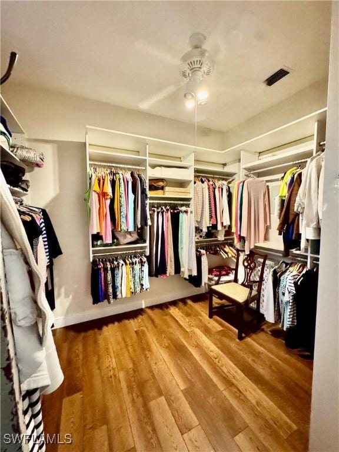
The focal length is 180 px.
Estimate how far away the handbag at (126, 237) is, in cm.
223.4
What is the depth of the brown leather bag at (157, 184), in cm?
238.3
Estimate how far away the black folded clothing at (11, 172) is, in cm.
141.9
